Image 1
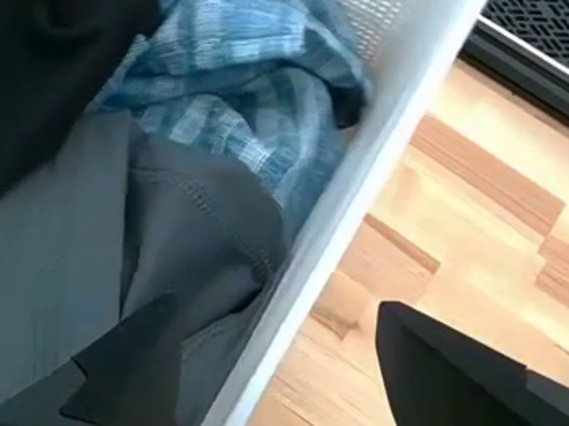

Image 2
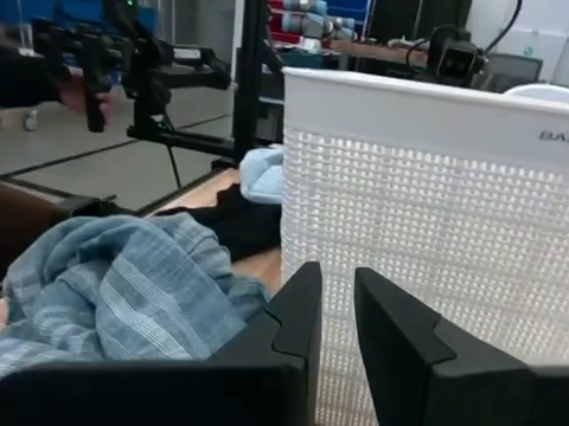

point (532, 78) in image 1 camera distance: 39 cm
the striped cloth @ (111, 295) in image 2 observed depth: 21 cm
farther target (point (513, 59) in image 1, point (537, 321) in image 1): point (513, 59) in image 1
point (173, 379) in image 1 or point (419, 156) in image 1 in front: point (173, 379) in image 1
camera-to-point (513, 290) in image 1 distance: 35 cm
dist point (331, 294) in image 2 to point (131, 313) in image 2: 10 cm
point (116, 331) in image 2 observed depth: 19 cm
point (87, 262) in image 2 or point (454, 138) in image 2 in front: point (454, 138) in image 2
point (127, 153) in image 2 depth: 294 cm
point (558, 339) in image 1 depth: 34 cm
